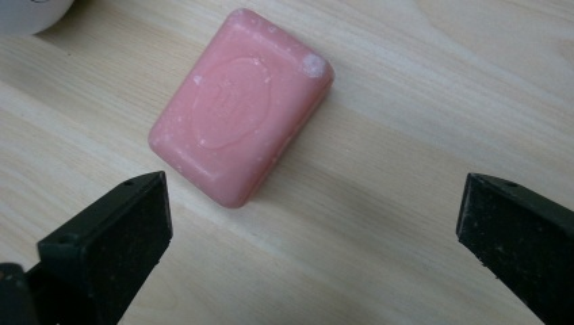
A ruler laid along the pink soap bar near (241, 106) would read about 7.5cm.
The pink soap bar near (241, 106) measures 5.2cm across.
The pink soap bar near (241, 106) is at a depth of 12.2cm.
